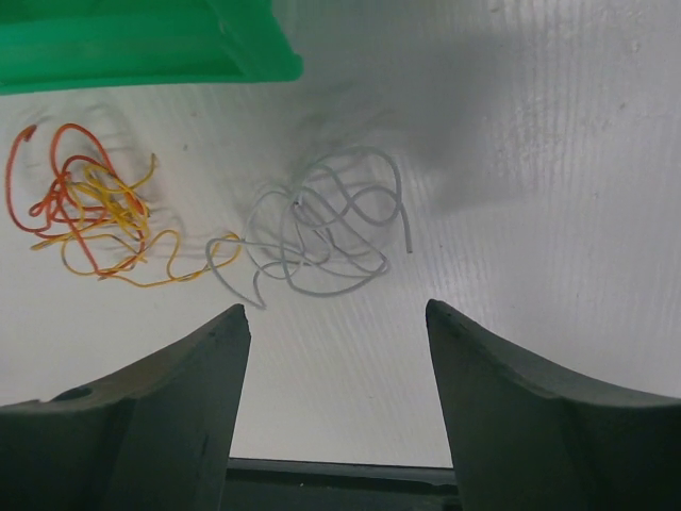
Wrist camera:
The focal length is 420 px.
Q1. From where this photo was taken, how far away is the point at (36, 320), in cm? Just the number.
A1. 28.1

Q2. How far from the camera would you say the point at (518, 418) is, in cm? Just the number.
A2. 7.5

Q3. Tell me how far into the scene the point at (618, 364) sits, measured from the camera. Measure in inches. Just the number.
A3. 8.1

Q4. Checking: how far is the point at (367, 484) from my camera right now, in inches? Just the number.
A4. 13.1

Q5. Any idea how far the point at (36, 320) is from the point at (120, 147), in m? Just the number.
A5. 0.173

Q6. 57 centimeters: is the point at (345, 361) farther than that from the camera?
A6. No.

